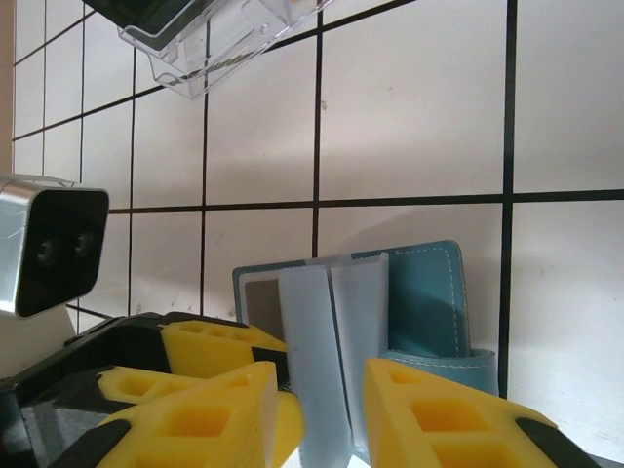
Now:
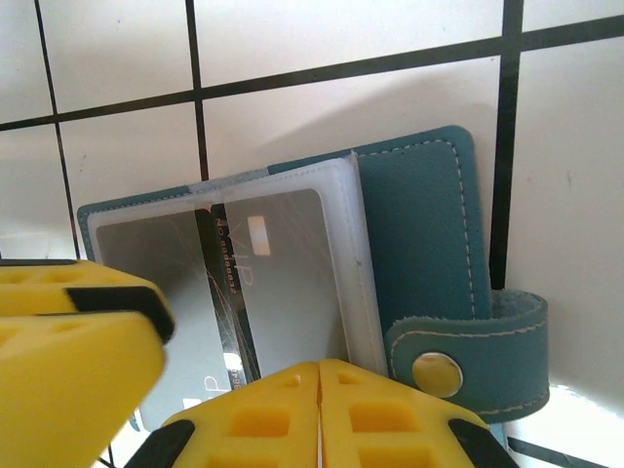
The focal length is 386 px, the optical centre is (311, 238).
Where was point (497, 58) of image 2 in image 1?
[500, 204]
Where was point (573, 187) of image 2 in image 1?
[544, 276]
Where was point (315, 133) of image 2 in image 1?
[393, 234]
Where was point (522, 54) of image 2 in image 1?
[513, 203]
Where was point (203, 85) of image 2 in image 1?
[320, 199]
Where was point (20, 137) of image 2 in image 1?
[171, 218]
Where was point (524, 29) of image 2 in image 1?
[514, 192]
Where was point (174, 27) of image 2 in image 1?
[304, 163]
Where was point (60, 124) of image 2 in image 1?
[206, 212]
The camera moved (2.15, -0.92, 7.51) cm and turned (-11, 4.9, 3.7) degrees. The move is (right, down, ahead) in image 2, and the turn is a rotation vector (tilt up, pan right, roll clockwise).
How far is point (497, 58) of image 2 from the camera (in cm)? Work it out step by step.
Match in image 1: (500, 204)
Lens distortion: small
Corrected for the turn = (500, 204) rotated by (11, -4.9, -3.7) degrees = (462, 119)
Parallax in y = 119 - 58 = 61 px
Pixels from centre = 119 - 238 = -119 px
Depth = (focal length * move down - pixels from centre * move ahead) / parallax = (386 * (-0.92) - (-119) * 7.51) / 61 = (-355.12 - (-893.69)) / 61 = 538.57 / 61 = 8.8 cm
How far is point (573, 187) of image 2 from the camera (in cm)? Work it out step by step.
Match in image 1: (544, 276)
Lens distortion: small
Corrected for the turn = (544, 276) rotated by (11, -4.9, -3.7) degrees = (501, 188)
Parallax in x = 501 - 573 = -72 px
Pixels from centre = 501 - 311 = 190 px
Depth = (focal length * move right - pixels from centre * move ahead) / parallax = (386 * 2.15 - 190 * 7.51) / (-72) = (829.9 - 1426.9) / (-72) = -597 / (-72) = 8.3 cm
